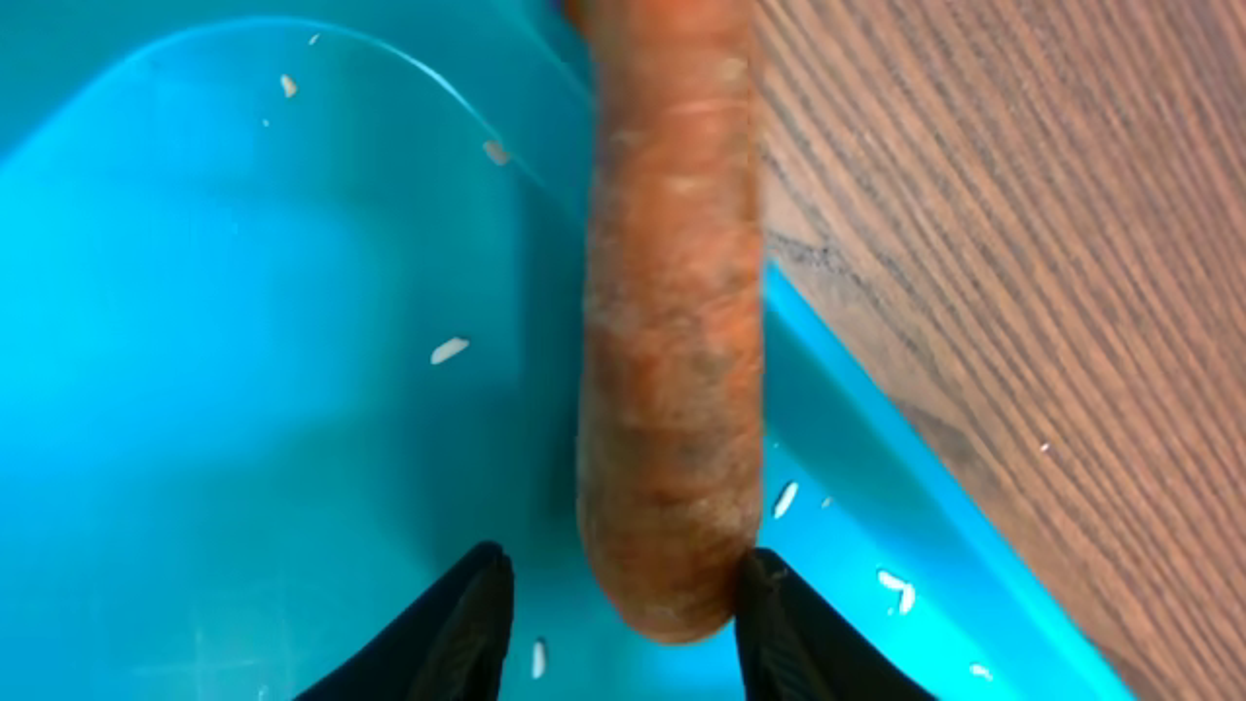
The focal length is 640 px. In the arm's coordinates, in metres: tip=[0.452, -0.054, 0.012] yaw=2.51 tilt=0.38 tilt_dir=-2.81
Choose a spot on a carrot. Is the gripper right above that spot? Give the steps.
Carrot: pixel (670, 293)
Going straight down, the gripper lands at: (618, 577)
Gap right in the picture ≈ 0.005 m
Gap up in the picture ≈ 0.043 m
Picture right, in the arm's axes = (cos(yaw), sin(yaw)) = (cos(2.51), sin(2.51)) = (-0.807, 0.590)
Picture up, in the arm's axes = (-sin(yaw), cos(yaw)) = (-0.590, -0.807)
Move = gap right × picture right + gap up × picture up = 0.005 × (-0.807, 0.590) + 0.043 × (-0.590, -0.807) = (-0.029, -0.032) m
Goal = tip + move = (0.452, -0.054) + (-0.029, -0.032) = (0.423, -0.086) m
Distance to move = √((-0.029)² + (-0.032)²) = 0.043 m
Lined up (within 0.02 m)? 0.043 ≥ 0.02, so no
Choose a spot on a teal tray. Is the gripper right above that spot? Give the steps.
Teal tray: pixel (232, 351)
Going straight down, the gripper lands at: (618, 577)
Gap right in the picture ≈ -0.056 m
Gap up in the picture ≈ 0.032 m
Picture right, in the arm's axes = (cos(yaw), sin(yaw)) = (cos(2.51), sin(2.51)) = (-0.807, 0.590)
Picture up, in the arm's axes = (-sin(yaw), cos(yaw)) = (-0.590, -0.807)
Move = gap right × picture right + gap up × picture up = -0.056 × (-0.807, 0.590) + 0.032 × (-0.590, -0.807) = (0.026, -0.059) m
Goal = tip + move = (0.452, -0.054) + (0.026, -0.059) = (0.478, -0.113) m
Distance to move = √(0.026² + (-0.059)²) = 0.064 m
Lined up (within 0.02 m)? 0.064 ≥ 0.02, so no
